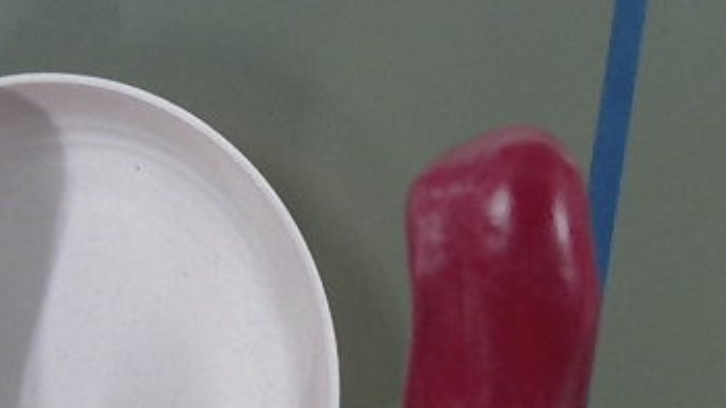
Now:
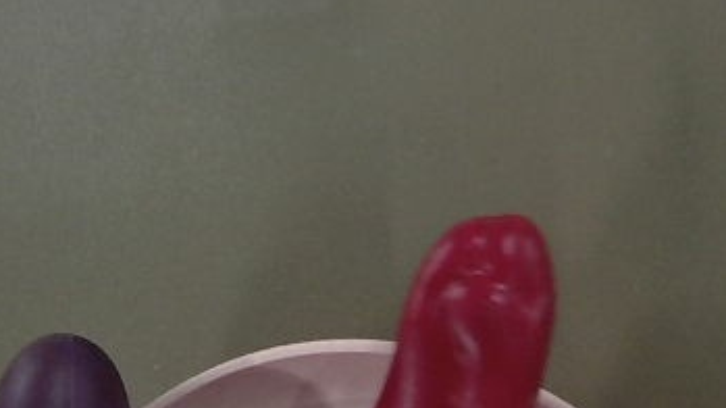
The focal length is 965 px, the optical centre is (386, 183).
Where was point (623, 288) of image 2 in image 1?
[283, 72]
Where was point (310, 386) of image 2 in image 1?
[43, 109]
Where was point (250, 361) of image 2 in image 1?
[1, 82]
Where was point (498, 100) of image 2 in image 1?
out of view
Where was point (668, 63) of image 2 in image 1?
out of view
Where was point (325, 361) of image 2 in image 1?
[57, 88]
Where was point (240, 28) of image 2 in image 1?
out of view
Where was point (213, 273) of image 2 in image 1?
out of view
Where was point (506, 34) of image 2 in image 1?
out of view
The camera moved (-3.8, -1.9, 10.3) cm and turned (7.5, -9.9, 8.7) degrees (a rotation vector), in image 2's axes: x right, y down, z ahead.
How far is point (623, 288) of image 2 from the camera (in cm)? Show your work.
In image 1: (283, 72)
Lens distortion: small
With the camera's turn undone = (283, 72) rotated by (-7.5, 9.9, -8.7) degrees = (444, 203)
Disparity in x = 444 − 623 = -179 px
Pixels from centre = 444 − 386 = 58 px
Depth = (focal length × move right − pixels from centre × move ahead) / disparity = (965 × (-3.8) − 58 × 10.3) / (-179) = (-3667 − 597.4) / (-179) = -4264.4 / (-179) = 23.8 cm
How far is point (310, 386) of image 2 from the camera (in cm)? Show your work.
In image 1: (43, 109)
Lens distortion: small
With the camera's turn undone = (43, 109) rotated by (-7.5, 9.9, -8.7) degrees = (223, 274)
Disparity in y = 274 − 386 = -112 px
Pixels from centre = 274 − 183 = 91 px
Depth = (focal length × move down − pixels from centre × move ahead) / disparity = (965 × (-1.9) − 91 × 10.3) / (-112) = (-1833.5 − 937.3) / (-112) = -2770.8 / (-112) = 24.7 cm
